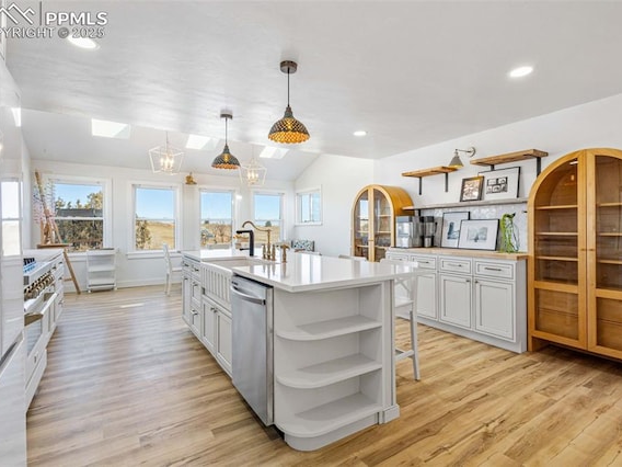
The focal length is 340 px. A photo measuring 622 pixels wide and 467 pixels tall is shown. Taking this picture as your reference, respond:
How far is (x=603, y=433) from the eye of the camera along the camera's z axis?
6.55ft

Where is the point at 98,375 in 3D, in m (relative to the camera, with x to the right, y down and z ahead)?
(-1.80, 1.20, 2.91)

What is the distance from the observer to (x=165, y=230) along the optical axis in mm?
7530

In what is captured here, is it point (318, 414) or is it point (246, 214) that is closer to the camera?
point (318, 414)

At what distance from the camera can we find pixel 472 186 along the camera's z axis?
417cm

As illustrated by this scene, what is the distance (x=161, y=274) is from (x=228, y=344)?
17.5 feet

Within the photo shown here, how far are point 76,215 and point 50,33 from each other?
18.3 ft

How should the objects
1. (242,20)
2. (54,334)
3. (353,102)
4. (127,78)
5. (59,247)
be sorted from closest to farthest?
(242,20), (127,78), (353,102), (54,334), (59,247)

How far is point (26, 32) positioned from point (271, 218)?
674cm

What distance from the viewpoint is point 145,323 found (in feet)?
14.5

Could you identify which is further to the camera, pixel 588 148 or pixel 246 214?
pixel 246 214

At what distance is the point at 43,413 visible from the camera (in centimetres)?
231

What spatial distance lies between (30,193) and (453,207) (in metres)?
7.16

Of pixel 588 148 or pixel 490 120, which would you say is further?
pixel 490 120

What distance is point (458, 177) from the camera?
4.42 meters

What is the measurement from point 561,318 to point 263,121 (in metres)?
3.65

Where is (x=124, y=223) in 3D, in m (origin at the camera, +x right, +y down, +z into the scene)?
(-3.83, -0.21, 7.03)

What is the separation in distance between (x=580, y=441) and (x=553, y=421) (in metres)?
0.19

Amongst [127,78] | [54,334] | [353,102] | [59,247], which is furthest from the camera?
[59,247]

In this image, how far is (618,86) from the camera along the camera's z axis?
9.25 feet

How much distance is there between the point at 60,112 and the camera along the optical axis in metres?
3.55

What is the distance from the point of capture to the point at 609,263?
9.52 ft

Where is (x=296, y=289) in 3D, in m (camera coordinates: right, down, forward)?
(-0.08, 0.30, 1.78)
